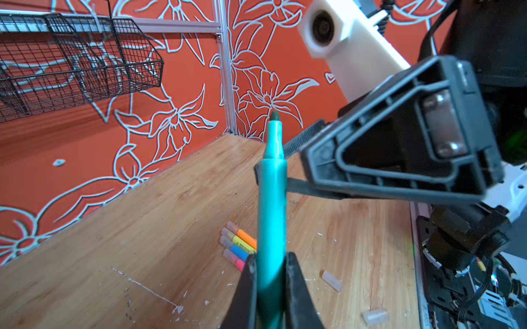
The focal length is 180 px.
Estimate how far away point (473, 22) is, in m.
0.126
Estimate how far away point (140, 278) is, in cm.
34.6
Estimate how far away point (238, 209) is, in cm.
48.2
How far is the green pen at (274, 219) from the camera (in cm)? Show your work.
Real size ≈ 1.3 cm
Edge pixels: (258, 219), (285, 220)
Apparent size = √((285 - 258)² + (220 - 219)²) = 27 px
Distance from the camera = focal length · real size / apparent size = 180 · 1.3 / 27 = 8.7 cm
